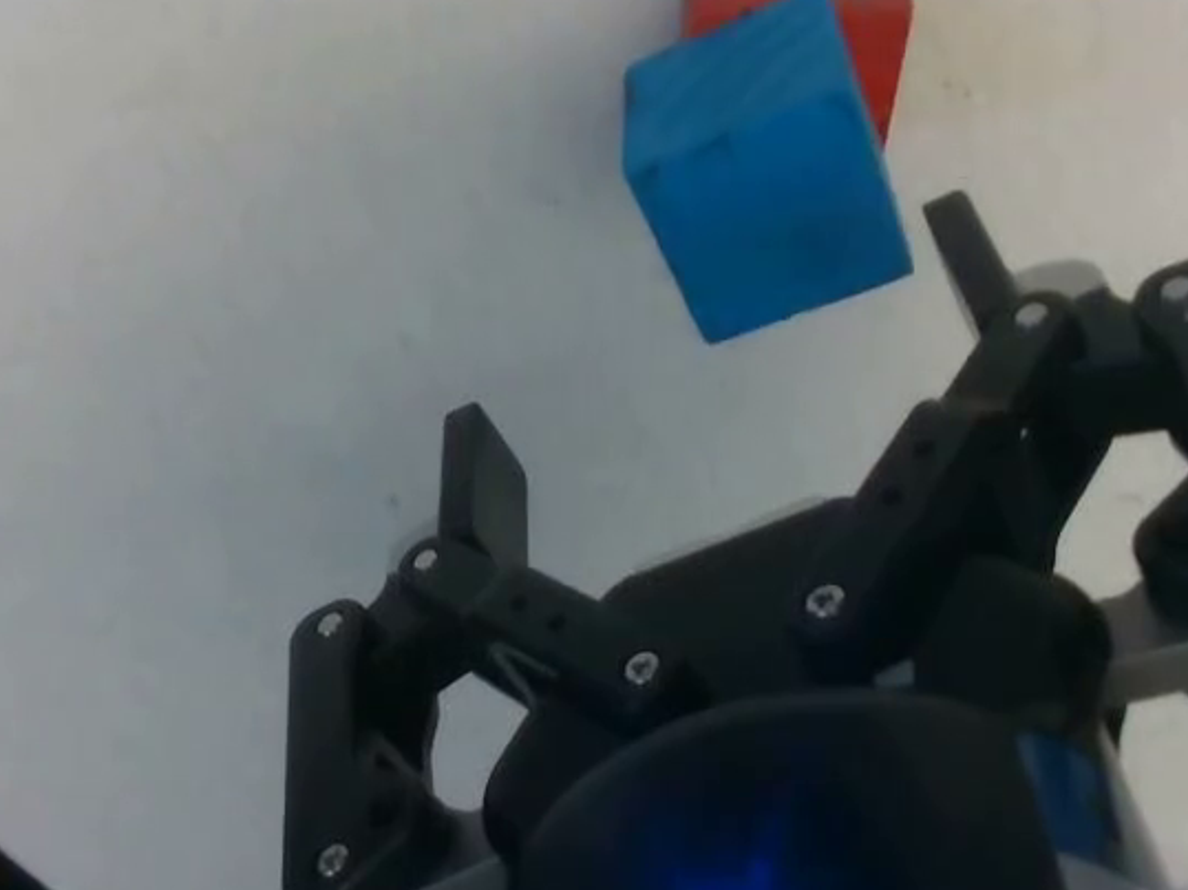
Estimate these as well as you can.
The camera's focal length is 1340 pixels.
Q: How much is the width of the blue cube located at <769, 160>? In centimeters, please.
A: Maybe 5 cm.
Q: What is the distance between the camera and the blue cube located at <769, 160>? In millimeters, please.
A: Maybe 272 mm.
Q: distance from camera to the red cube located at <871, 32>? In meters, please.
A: Looks like 0.31 m.
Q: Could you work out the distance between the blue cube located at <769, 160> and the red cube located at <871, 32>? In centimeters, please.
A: Approximately 6 cm.
